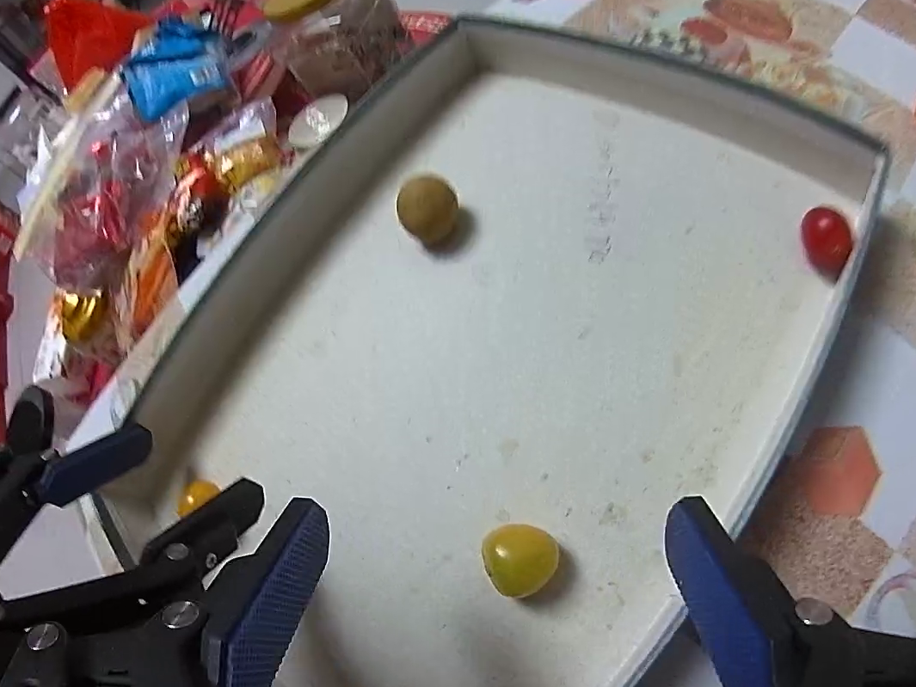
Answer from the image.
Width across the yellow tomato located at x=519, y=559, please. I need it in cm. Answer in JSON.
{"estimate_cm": 2.3}
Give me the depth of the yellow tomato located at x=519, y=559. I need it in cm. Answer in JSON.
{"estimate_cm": 14.1}
